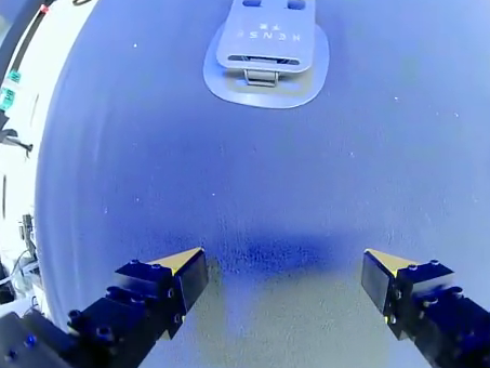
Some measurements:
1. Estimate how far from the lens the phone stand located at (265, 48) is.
Around 0.116 meters.
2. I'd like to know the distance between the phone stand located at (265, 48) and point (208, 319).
The distance is about 0.170 meters.
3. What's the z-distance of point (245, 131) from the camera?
0.133 meters or so.
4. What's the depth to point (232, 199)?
About 0.131 meters.
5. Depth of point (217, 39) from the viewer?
It's 0.140 meters away.
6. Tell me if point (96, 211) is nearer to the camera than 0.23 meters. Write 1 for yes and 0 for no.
1
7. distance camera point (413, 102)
About 0.119 meters.
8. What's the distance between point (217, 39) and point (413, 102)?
Best guess: 0.148 meters.
